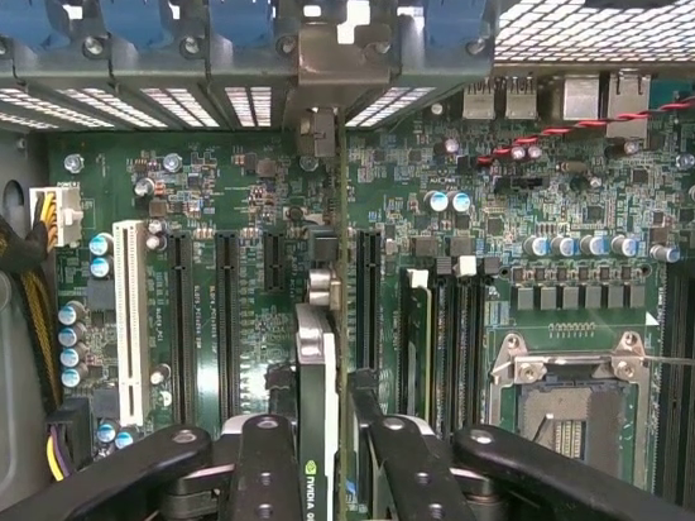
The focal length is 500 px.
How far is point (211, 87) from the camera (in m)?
0.119
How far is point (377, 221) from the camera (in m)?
0.218
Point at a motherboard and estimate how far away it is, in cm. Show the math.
Location: (504, 280)
Opposite edges: (56, 289), (664, 301)
Size in pixels = √((664 - 56)² + (301 - 289)²) = 608 px
Real size ≈ 27.4 cm
Distance = focal length · real size / size in pixels = 500 · 27.4 / 608 = 22.5 cm
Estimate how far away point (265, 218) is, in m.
0.216
